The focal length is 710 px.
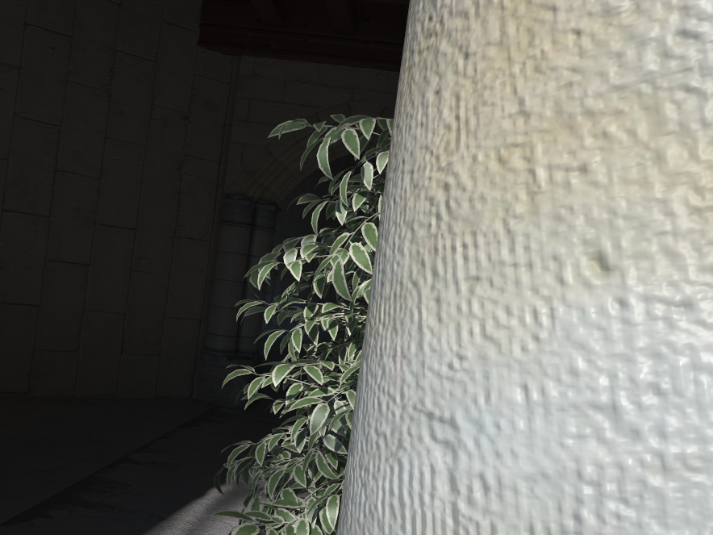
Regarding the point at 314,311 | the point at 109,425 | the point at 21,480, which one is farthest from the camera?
the point at 109,425

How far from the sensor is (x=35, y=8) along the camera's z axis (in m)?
5.22

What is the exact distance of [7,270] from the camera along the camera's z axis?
5.20 m

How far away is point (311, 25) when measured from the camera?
5862 mm

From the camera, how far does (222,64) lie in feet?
20.0

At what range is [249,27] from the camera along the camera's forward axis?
5.92 metres

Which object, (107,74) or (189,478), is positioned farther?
(107,74)

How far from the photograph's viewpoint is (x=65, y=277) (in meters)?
5.44

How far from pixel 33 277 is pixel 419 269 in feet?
18.5

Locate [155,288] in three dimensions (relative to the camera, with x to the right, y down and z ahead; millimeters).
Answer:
(-1656, 173, 5866)

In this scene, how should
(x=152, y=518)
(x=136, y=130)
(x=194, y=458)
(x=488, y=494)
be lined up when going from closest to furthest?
(x=488, y=494), (x=152, y=518), (x=194, y=458), (x=136, y=130)

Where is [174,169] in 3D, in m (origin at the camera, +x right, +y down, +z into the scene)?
(-1.50, -0.81, 5.90)

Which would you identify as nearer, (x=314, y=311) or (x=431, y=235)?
(x=431, y=235)

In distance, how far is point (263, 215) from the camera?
6093 millimetres

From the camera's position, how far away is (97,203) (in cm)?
555

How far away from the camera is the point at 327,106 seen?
19.6 ft

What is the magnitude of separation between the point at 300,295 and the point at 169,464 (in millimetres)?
8065

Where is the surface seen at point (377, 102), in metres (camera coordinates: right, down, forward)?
(0.17, -1.35, 5.93)

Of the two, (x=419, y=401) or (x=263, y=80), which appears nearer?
(x=419, y=401)

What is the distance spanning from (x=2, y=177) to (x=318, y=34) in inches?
105

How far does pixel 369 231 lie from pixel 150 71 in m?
5.05

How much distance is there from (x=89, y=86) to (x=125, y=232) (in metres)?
1.13

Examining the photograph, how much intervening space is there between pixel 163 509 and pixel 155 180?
3.16 m
